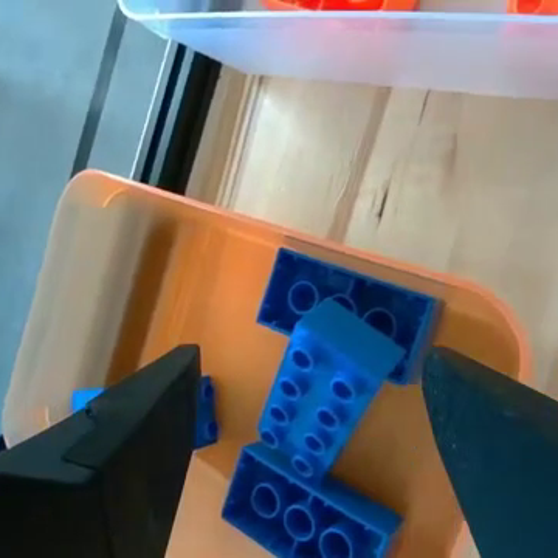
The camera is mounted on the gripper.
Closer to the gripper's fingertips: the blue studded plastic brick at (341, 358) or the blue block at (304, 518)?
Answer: the blue studded plastic brick
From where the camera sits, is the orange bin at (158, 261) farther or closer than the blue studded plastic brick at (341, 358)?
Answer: farther
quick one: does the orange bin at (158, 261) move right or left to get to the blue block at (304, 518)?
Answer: right
